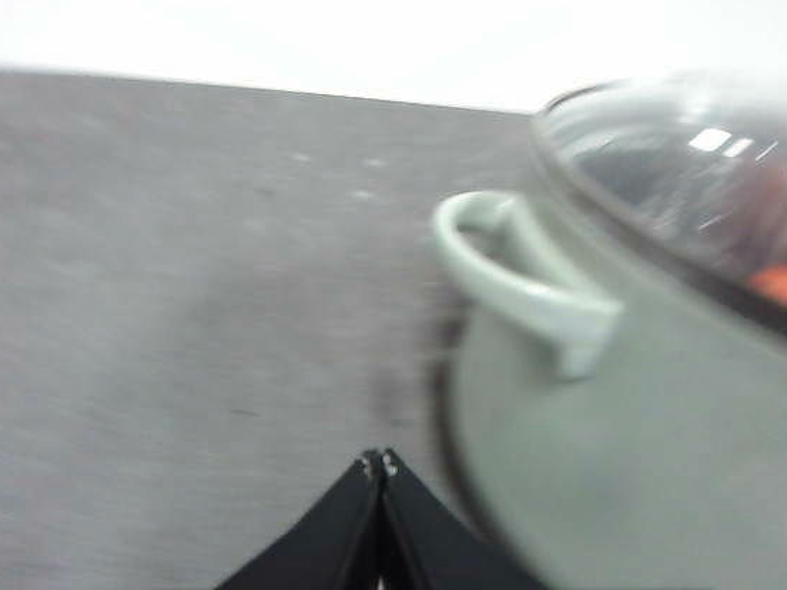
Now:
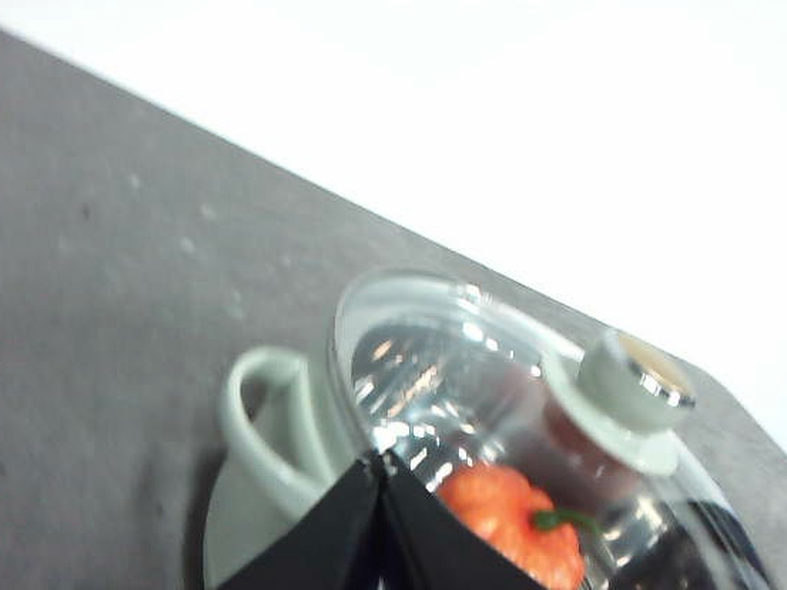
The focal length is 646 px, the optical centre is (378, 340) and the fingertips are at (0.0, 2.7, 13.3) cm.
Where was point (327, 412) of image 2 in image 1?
[562, 227]
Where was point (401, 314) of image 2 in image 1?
[613, 141]
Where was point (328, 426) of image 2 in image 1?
[569, 240]
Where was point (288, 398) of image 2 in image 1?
[510, 233]
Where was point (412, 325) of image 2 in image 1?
[630, 150]
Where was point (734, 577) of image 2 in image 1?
out of view
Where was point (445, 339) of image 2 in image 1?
[675, 159]
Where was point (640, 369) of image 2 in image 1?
out of view
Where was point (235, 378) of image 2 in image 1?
[445, 217]
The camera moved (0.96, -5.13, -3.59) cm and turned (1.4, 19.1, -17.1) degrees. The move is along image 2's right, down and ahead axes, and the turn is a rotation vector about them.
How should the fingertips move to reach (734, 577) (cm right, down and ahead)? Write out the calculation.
Same point in image 1: out of view, so can't triangulate
Depth ≈ 31.5 cm
Right of the camera = (x - centre x) · depth / focal length = (734 - 378) · 31.5 / 646 = 17.4 cm
Down from the camera = (y - centre y) · depth / focal length = (577 - 340) · 31.5 / 646 = 11.6 cm
Offset = (right, down, depth) - fingertips = (17.4, 11.6, 31.5) - (0.0, 2.7, 13.3) = (17.4, 8.9, 18.2) cm
Between the fingers? no
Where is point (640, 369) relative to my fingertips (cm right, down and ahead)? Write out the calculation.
Same point in image 1: out of view, so can't triangulate
Depth ≈ 25.5 cm
Right of the camera = (x - centre x) · depth / focal length = (640 - 378) · 25.5 / 646 = 10.3 cm
Down from the camera = (y - centre y) · depth / focal length = (369 - 340) · 25.5 / 646 = 1.1 cm
Offset = (right, down, depth) - fingertips = (10.3, 1.1, 25.5) - (0.0, 2.7, 13.3) = (10.3, -1.6, 12.2) cm
Between the fingers? no
